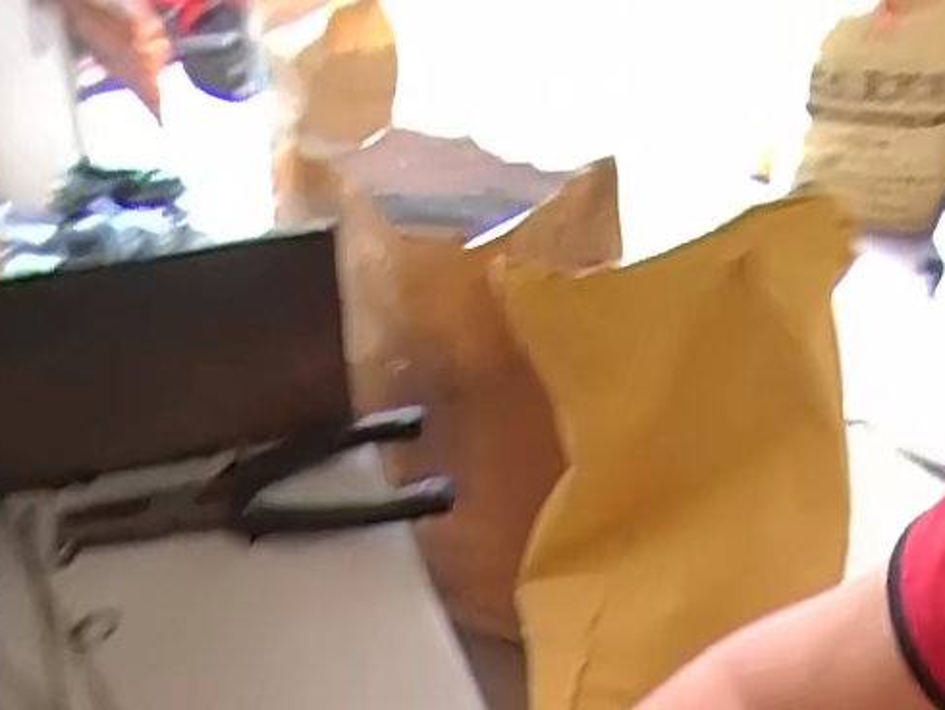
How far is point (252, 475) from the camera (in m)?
0.514
